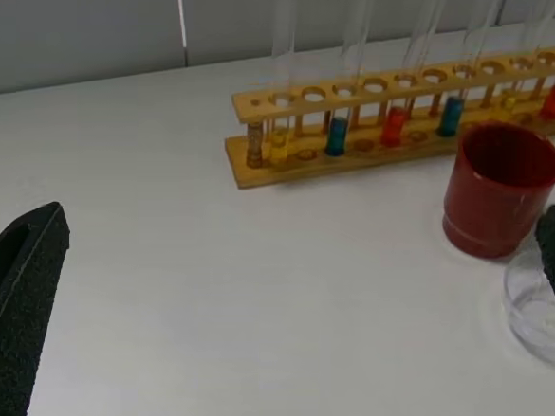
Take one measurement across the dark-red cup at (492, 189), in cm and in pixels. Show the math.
True size ≈ 11.2 cm
Opposite edges: (461, 250), (525, 129)
Size in the image = √((525 − 461)² + (250 − 129)²) = 137 px
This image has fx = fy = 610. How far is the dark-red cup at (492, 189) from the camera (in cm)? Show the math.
Distance = focal length × true size / size in the image = 610 × 11.2 / 137 = 49.9 cm
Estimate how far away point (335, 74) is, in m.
0.704
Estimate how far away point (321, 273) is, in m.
0.509
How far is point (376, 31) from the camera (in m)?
0.775
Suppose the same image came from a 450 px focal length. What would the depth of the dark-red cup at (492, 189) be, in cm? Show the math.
Distance = focal length × true size / size in the image = 450 × 11.2 / 137 = 36.8 cm
